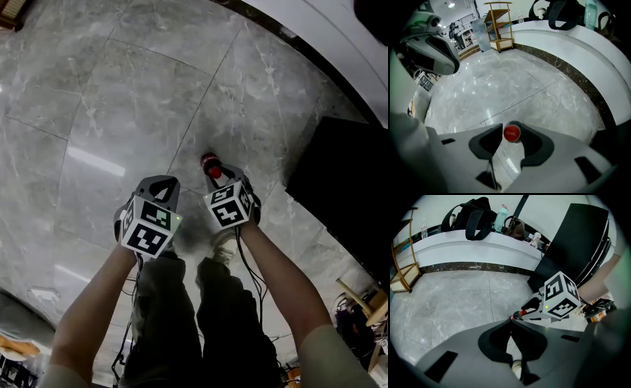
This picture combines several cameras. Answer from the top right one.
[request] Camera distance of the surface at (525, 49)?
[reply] roughly 0.646 metres
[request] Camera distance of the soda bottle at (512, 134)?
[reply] roughly 0.094 metres
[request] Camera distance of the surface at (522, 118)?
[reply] roughly 0.255 metres
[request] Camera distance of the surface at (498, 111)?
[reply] roughly 0.293 metres
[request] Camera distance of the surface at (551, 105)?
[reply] roughly 0.264 metres
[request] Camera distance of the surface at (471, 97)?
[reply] roughly 0.373 metres
